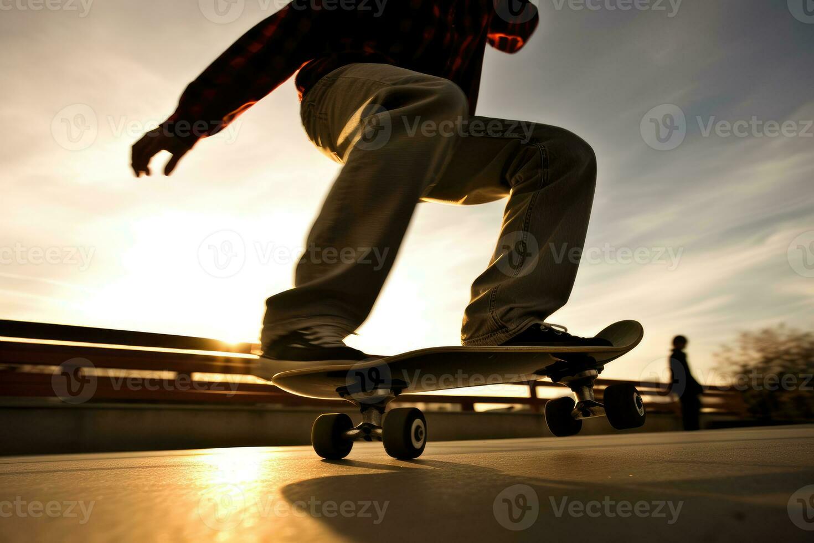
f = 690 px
**Question:** Find the real distance, not the image one, between pixel [570, 241] and the skateboard truck near [372, 424]. I need it in metres. Digits only.
**Answer:** 0.61

**Question:** How far into the scene is the sneaker near [307, 351], counting from the camera? I need it in metres. Digits only.
**Answer:** 1.23

**Question:** How far is the khaki pants near [436, 166] from me, looking through this camera? I need it in metres. Digits only.
**Answer:** 1.40

**Question:** Is the skateboard truck near [372, 424] out past 0.8 m from the camera? Write 1 for yes and 0 for no.
**Answer:** 1

**Question:** Pixel [237, 71] or the skateboard deck near [457, 366]: which one is farther away from the camera?
**Answer:** pixel [237, 71]

**Question:** What's the distance to pixel [390, 207] from the camera position? I need it in metres. Digits only.
**Answer:** 1.31

**Question:** The skateboard deck near [457, 366] from the sneaker near [307, 351], distance? I need it in metres. Digits only.
**Answer:** 0.28

**Question:** does the camera sit more than 3 m from pixel [570, 241]
Write 1 for yes and 0 for no.
**Answer:** 0

